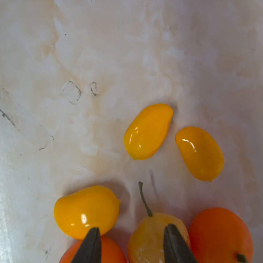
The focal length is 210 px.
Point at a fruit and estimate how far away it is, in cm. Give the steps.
Position in the image: (148, 131)
Edge pixels: (130, 155), (168, 105)
Apparent size = √((168 - 130)² + (155 - 105)²) = 63 px
Actual size ≈ 3.9 cm
Depth = focal length × actual size / apparent size = 210 × 3.9 / 63 = 13.0 cm
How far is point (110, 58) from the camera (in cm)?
15.0
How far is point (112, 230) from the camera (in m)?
0.144
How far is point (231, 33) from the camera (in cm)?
16.9
